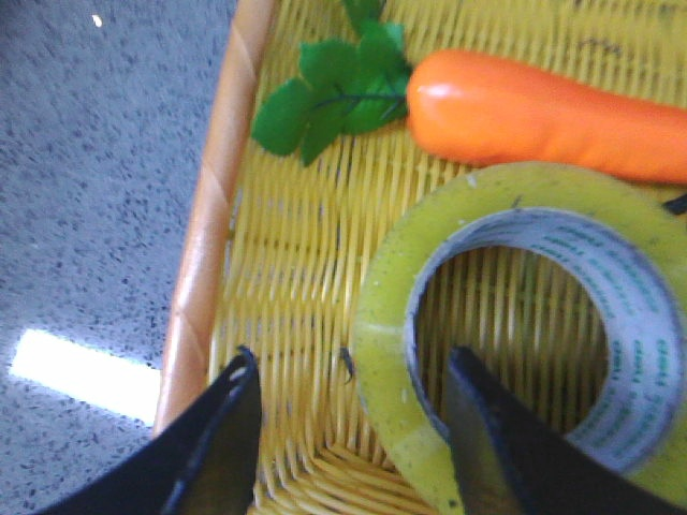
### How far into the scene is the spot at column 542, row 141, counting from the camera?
18.6 centimetres

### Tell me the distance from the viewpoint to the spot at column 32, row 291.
22.3 centimetres

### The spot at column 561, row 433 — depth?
19.3 centimetres

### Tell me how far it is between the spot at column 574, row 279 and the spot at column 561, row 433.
5.8 centimetres

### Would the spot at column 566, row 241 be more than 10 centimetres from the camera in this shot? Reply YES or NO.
YES

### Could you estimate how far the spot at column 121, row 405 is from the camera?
21.2 centimetres

